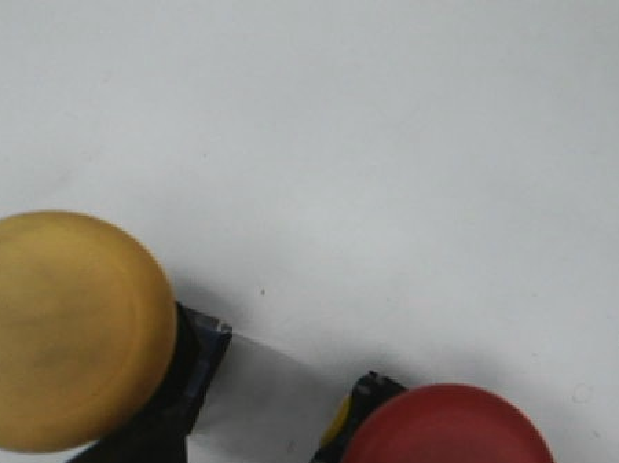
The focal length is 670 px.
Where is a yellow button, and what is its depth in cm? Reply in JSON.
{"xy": [70, 301], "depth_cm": 10.7}
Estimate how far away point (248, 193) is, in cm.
19.0
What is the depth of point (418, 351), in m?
0.191
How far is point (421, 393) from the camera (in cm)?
11.6
